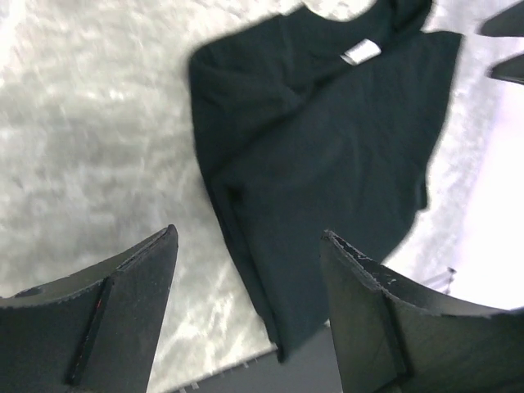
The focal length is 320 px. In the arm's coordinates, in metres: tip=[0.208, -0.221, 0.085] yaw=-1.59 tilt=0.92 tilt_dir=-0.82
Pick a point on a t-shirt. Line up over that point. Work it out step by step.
T-shirt: at (317, 133)
Going straight down, the gripper lands at: (170, 200)
Error right in the picture ≈ 0.115 m
Error up in the picture ≈ 0.036 m
Picture right, in the arm's axes = (cos(yaw), sin(yaw)) = (cos(-1.59), sin(-1.59)) = (-0.019, -1.000)
Picture up, in the arm's axes = (-sin(yaw), cos(yaw)) = (1.000, -0.019)
Move = error right × picture right + error up × picture up = 0.115 × (-0.019, -1.000) + 0.036 × (1.000, -0.019) = (0.034, -0.116) m
New position = tip + move = (0.208, -0.221) + (0.034, -0.116) = (0.242, -0.337) m
Length of the move = √(0.034² + (-0.116)²) = 0.121 m
Lined up before the move (within 0.02 m)? 0.121 ≥ 0.02, so no
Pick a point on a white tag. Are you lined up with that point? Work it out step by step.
White tag: at (366, 49)
Going straight down, the gripper lands at: (170, 200)
Error right in the picture ≈ 0.169 m
Error up in the picture ≈ 0.102 m
Picture right, in the arm's axes = (cos(yaw), sin(yaw)) = (cos(-1.59), sin(-1.59)) = (-0.019, -1.000)
Picture up, in the arm's axes = (-sin(yaw), cos(yaw)) = (1.000, -0.019)
Move = error right × picture right + error up × picture up = 0.169 × (-0.019, -1.000) + 0.102 × (1.000, -0.019) = (0.099, -0.171) m
New position = tip + move = (0.208, -0.221) + (0.099, -0.171) = (0.307, -0.392) m
Length of the move = √(0.099² + (-0.171)²) = 0.198 m
Lined up (within 0.02 m)? 0.198 ≥ 0.02, so no
